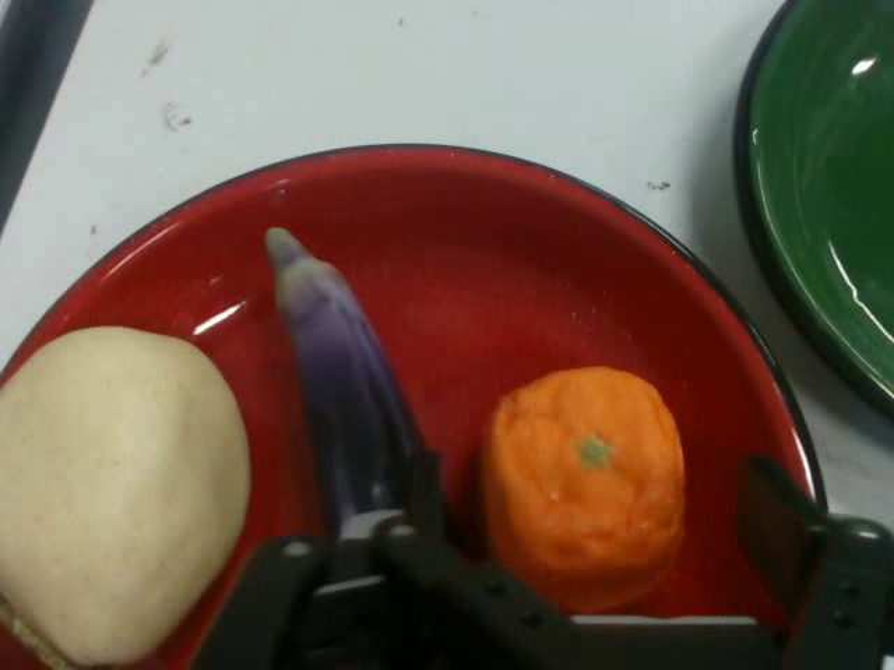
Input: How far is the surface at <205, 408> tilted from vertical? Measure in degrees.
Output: about 17°
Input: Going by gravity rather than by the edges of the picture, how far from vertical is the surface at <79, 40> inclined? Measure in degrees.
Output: about 90°
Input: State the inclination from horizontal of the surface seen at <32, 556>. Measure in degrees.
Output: about 22°
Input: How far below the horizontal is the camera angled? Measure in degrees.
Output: about 64°
